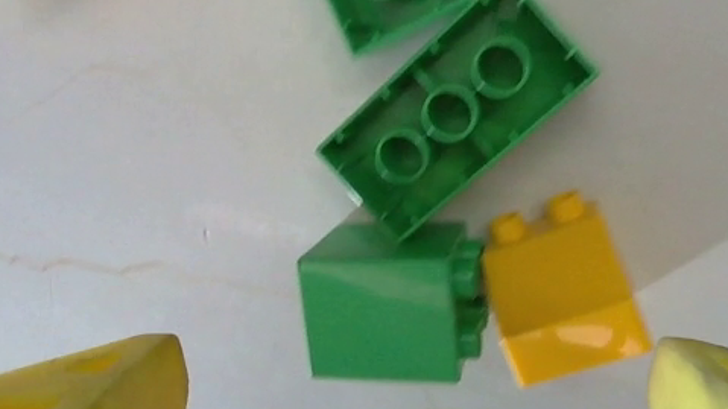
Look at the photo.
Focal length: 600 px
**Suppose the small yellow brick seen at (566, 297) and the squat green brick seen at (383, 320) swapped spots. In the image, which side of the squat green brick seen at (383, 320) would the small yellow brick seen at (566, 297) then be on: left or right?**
left

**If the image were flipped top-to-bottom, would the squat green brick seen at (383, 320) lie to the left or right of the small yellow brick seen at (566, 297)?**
left

